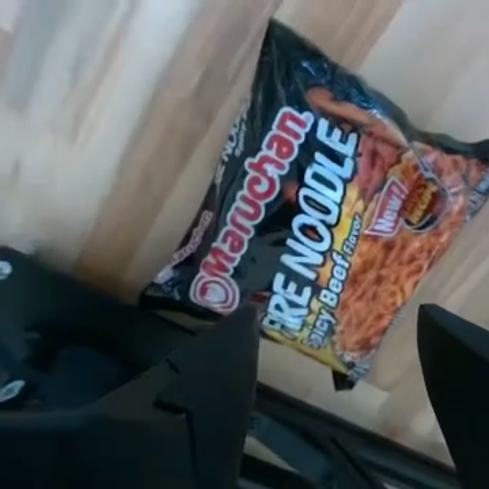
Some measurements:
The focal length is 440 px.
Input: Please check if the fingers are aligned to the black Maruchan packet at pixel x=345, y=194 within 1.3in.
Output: yes
